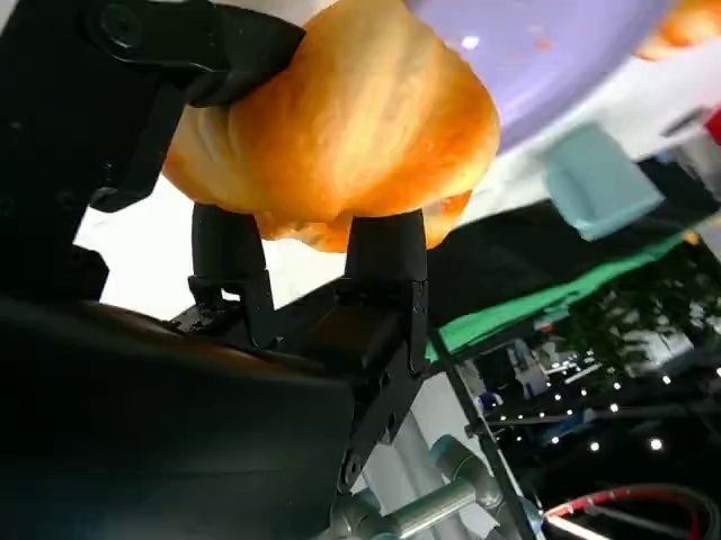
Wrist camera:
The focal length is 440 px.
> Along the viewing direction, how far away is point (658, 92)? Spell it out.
Forty-five centimetres.
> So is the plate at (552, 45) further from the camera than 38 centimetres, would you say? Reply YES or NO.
NO.
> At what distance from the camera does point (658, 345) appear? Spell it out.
Four hundred six centimetres.
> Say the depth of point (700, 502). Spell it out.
Three hundred eighty-five centimetres.
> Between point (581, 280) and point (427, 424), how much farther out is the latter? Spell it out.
Eighty-seven centimetres.
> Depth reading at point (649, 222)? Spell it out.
Ninety-three centimetres.
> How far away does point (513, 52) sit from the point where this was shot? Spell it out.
Twenty-six centimetres.
